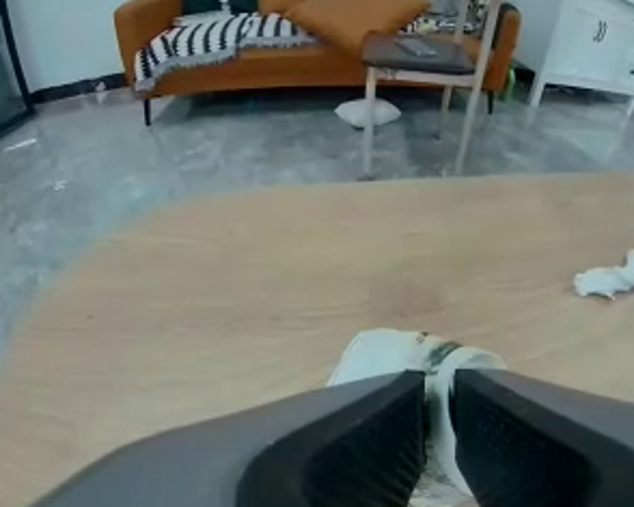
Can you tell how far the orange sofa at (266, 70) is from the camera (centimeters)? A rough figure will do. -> 124 centimeters
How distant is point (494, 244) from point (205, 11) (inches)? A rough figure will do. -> 75 inches
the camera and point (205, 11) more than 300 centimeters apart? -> no
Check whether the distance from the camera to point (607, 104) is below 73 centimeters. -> no
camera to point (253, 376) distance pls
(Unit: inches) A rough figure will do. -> 9 inches
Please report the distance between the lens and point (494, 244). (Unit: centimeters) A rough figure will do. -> 27 centimeters
